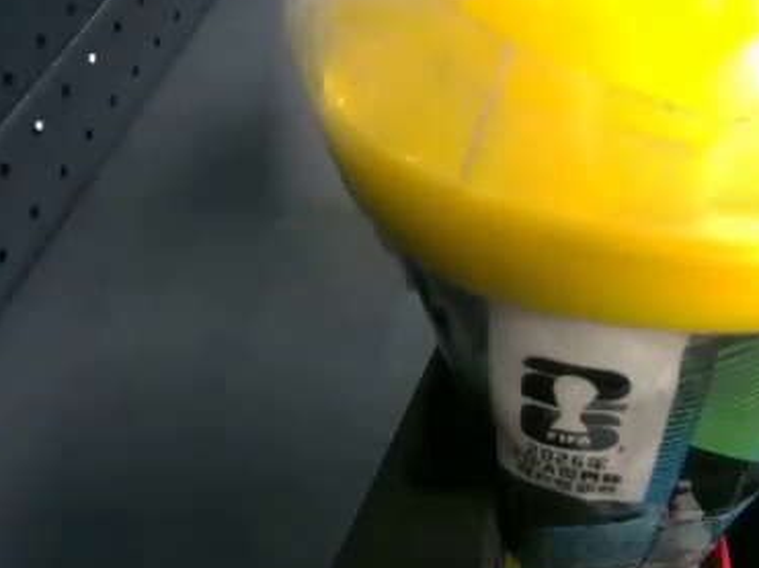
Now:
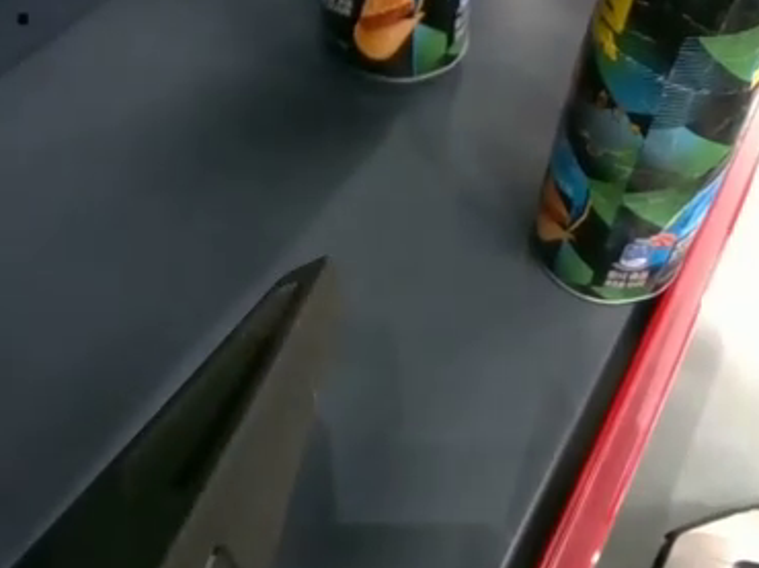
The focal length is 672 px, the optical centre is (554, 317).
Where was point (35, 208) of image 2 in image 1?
out of view
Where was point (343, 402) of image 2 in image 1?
out of view
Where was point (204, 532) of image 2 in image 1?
on the gripper
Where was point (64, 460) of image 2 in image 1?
out of view
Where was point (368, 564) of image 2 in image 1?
out of view
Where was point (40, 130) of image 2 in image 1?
out of view
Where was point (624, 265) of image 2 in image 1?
out of view
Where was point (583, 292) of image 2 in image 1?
out of view
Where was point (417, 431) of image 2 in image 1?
out of view
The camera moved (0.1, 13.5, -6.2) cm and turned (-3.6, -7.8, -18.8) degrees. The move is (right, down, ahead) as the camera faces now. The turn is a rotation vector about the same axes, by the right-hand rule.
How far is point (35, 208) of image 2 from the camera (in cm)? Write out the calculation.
In image 1: out of view, so can't triangulate
Depth ≈ 25.3 cm
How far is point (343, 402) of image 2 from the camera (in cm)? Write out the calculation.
In image 1: out of view, so can't triangulate
Depth ≈ 23.2 cm
